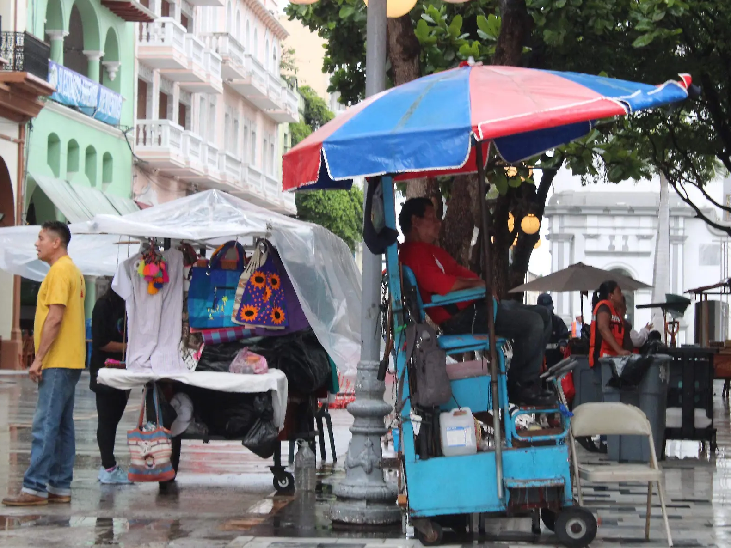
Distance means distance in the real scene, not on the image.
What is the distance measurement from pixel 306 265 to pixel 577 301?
127ft

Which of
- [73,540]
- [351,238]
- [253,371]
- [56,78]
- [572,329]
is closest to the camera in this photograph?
[73,540]

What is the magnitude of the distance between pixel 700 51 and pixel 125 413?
9499 mm

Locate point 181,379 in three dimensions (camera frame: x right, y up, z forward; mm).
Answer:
(-1383, -794, 9673)

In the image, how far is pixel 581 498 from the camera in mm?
8640

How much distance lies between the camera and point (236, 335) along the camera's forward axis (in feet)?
33.4

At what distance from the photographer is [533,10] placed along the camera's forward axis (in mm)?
13929

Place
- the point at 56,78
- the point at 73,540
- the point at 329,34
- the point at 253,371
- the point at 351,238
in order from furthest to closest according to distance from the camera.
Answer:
the point at 351,238
the point at 56,78
the point at 329,34
the point at 253,371
the point at 73,540

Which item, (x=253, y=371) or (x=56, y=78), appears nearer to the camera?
(x=253, y=371)

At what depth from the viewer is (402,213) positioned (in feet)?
27.3

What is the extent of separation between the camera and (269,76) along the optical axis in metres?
50.0

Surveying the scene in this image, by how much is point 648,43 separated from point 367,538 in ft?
27.0

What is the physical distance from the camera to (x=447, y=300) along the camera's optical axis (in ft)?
25.9

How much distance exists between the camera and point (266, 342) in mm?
10289

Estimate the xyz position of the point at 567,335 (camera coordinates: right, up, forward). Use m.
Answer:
(3.20, -0.98, 20.39)

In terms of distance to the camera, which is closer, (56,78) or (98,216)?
(98,216)

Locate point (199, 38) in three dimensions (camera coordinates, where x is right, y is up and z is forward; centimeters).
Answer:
(-528, 749, 4085)

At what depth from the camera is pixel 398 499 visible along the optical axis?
8055 millimetres

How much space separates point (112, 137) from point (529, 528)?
2870 centimetres

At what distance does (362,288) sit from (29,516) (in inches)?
105

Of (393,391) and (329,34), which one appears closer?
(393,391)

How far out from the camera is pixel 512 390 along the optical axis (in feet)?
26.4

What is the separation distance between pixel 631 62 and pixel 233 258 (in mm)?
9079
